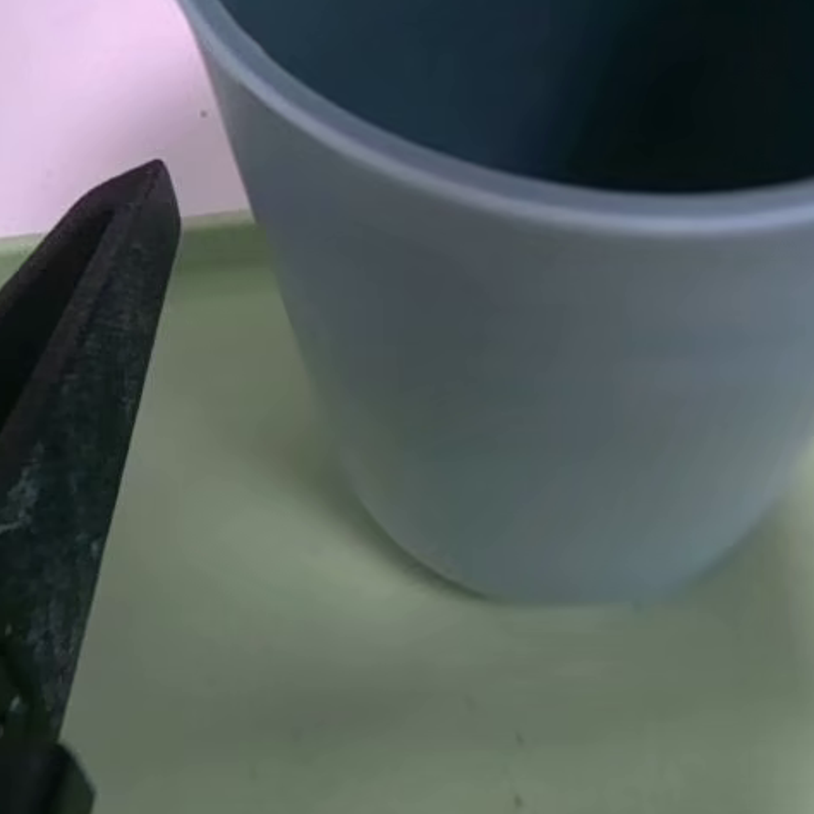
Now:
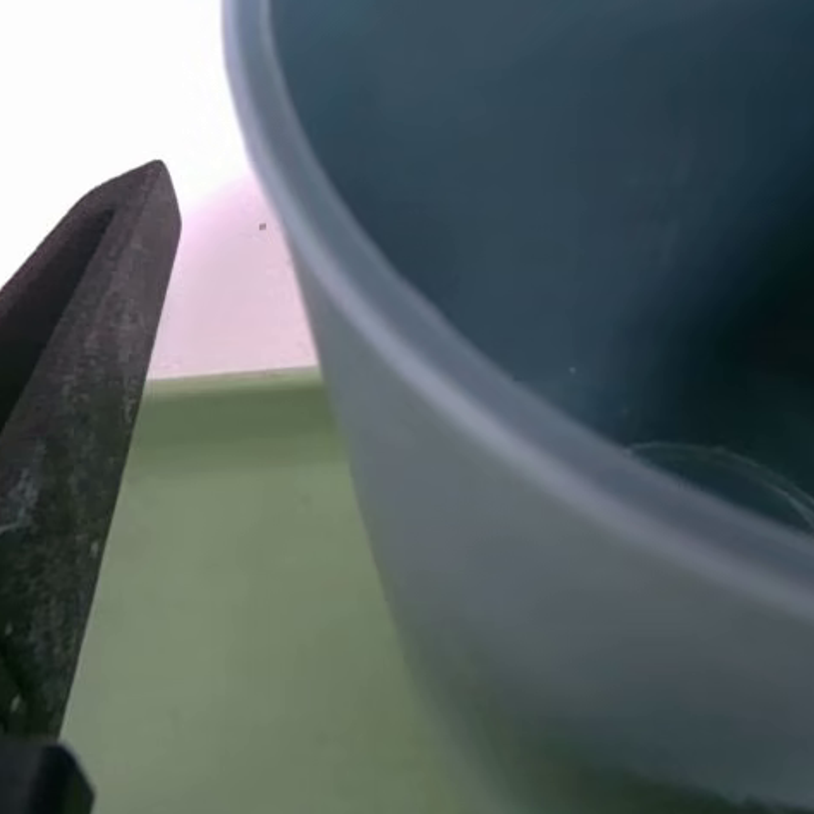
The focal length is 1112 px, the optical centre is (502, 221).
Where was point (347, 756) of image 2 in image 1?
[287, 508]
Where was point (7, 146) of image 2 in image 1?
out of view
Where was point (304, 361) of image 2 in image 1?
[239, 206]
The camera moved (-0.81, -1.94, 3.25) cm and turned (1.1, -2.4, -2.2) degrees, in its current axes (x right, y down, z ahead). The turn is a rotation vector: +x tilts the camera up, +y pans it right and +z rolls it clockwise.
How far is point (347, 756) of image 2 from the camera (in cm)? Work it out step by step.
In image 1: (287, 508)
Lens distortion: small
Corrected for the turn = (287, 508) rotated by (-1.1, 2.4, 2.2) degrees = (323, 521)
Parallax in y = 521 - 756 = -235 px
Pixels from centre = 521 - 221 = 300 px
Depth = (focal length · move down - pixels from centre · move ahead) / parallax = (1112 · (-1.94) - 300 · 3.25) / (-235) = (-2157.28 - 975) / (-235) = -3132.28 / (-235) = 13.3 cm
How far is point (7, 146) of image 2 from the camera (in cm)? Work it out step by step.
In image 1: out of view, so can't triangulate
Depth ≈ 18.9 cm
